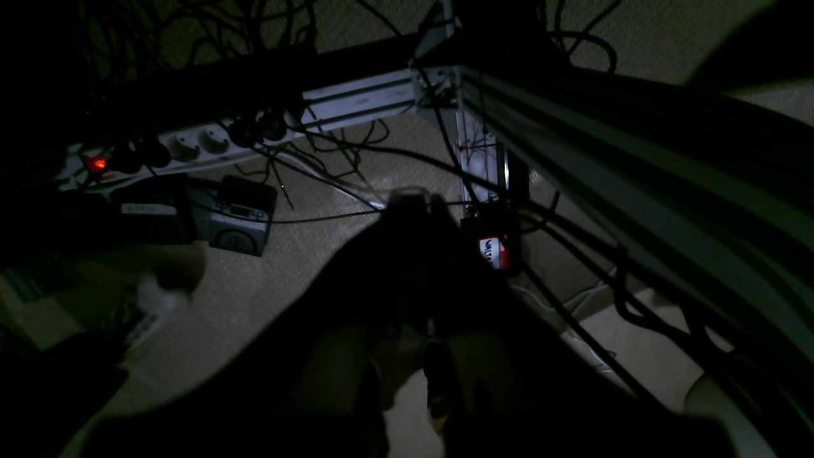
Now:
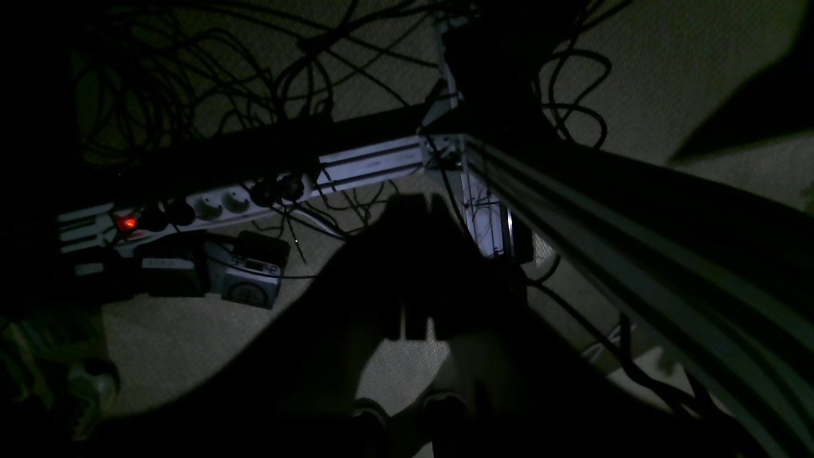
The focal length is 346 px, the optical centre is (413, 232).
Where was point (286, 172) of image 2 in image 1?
[266, 109]
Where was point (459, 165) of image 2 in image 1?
[454, 102]
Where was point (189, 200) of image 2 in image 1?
[162, 139]
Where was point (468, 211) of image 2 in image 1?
[463, 154]
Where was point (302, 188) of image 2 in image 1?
[285, 127]
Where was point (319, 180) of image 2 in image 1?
[304, 120]
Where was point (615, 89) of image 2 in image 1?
[627, 20]
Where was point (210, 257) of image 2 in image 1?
[193, 202]
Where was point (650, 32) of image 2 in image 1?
out of view
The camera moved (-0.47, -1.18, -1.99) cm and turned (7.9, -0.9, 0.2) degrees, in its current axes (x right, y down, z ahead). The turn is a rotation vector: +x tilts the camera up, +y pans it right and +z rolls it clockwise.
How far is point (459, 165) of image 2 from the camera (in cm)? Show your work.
Same point in image 1: (454, 102)
Lens distortion: small
Without the rotation = (454, 102) rotated by (-7.9, 0.9, -0.2) degrees = (457, 154)
Parallax in y = 154 - 165 = -11 px
Pixels from centre = 154 - 232 = -78 px
Depth = (focal length * move down - pixels from centre * move ahead) / parallax = (346 * (-1.18) - (-78) * (-1.99)) / (-11) = (-408.28 - 155.22) / (-11) = -563.5 / (-11) = 51.2 cm
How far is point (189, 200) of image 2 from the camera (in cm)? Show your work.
Same point in image 1: (162, 139)
Lens distortion: small
Without the rotation = (162, 139) rotated by (-7.9, 0.9, -0.2) degrees = (176, 190)
Parallax in x = 176 - 189 = -13 px
Pixels from centre = 176 - 413 = -237 px
Depth = (focal length * move right - pixels from centre * move ahead) / parallax = (346 * (-0.47) - (-237) * (-1.99)) / (-13) = (-162.62 - 471.63) / (-13) = -634.25 / (-13) = 48.8 cm
